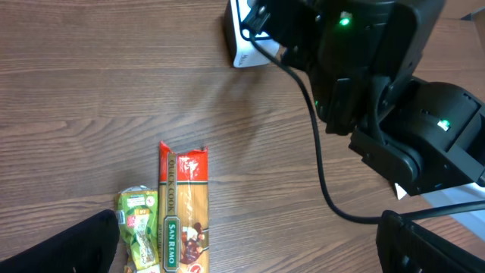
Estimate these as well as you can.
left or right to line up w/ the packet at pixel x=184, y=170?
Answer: Left, that's it.
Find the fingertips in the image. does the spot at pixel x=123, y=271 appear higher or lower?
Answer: In the image, the spot at pixel x=123, y=271 appears lower than the fingertips.
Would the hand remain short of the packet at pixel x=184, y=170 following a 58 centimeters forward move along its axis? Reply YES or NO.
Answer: NO
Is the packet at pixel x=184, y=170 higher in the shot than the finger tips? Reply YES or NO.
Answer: YES.
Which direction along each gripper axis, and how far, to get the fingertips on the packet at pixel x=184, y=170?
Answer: It's 9.3 centimeters left, 14.5 centimeters down and 25.5 centimeters forward in the gripper's frame.
